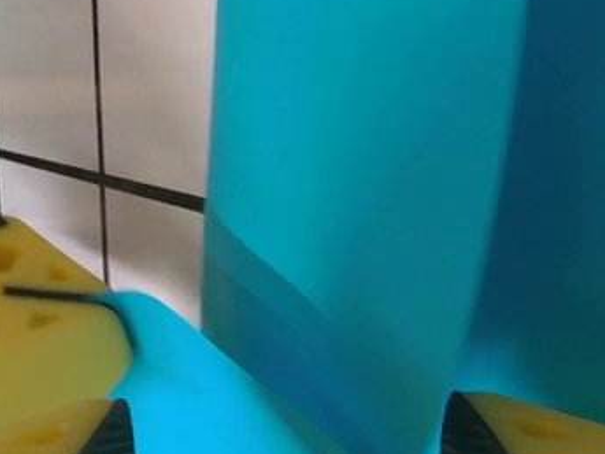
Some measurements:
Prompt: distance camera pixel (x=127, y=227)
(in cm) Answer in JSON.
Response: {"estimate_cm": 19.2}

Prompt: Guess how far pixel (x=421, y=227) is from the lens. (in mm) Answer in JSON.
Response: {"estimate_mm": 110}

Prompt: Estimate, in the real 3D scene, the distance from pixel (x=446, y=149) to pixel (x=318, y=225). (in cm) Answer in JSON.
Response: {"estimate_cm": 3.2}

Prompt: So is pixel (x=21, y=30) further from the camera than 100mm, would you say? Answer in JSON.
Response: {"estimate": true}

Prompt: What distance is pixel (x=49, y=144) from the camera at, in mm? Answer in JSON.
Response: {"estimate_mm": 228}

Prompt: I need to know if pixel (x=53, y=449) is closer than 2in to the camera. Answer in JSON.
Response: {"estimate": false}

